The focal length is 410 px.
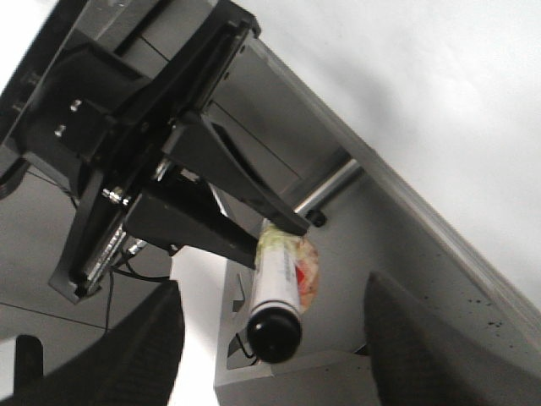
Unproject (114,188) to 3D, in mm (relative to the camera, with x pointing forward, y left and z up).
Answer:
(177, 68, 3)

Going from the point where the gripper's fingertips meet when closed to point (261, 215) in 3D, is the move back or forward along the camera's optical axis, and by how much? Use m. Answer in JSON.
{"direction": "forward", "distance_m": 0.057}

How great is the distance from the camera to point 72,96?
0.553 feet

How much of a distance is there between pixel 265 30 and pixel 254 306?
1.291 ft

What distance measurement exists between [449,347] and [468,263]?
18.7 centimetres

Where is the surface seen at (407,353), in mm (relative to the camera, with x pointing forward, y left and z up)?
(84, -27, -32)

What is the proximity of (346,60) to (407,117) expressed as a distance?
0.250 ft

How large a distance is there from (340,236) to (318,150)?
27.9 centimetres

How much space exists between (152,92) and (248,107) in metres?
0.975

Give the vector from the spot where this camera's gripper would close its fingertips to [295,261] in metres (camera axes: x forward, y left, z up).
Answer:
(0.041, -0.008, 0.006)

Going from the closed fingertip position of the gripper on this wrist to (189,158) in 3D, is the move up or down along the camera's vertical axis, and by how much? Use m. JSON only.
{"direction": "up", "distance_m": 0.047}

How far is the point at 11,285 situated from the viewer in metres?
1.248

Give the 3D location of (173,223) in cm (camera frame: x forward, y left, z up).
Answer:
(18.0, 4.4, -1.3)

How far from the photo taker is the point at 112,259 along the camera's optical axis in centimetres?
20.2

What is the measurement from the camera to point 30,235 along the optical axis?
3.934 feet

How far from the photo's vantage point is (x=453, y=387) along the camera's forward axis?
6.4 centimetres

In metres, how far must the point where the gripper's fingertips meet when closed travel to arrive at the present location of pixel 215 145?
0.080

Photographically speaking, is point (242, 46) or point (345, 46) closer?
point (242, 46)

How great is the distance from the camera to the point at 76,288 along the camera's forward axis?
19.5cm

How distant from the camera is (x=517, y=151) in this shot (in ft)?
0.621

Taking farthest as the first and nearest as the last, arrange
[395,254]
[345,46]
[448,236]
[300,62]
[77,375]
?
[395,254] > [300,62] > [345,46] > [448,236] > [77,375]

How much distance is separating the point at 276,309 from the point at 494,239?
0.537 feet

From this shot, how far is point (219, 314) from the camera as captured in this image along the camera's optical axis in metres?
0.510

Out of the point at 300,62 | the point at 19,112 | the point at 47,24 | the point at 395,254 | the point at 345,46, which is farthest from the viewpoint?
the point at 395,254

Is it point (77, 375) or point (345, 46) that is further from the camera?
point (345, 46)

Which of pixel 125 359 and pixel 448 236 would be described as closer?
pixel 125 359

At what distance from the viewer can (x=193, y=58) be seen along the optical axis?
0.183 meters
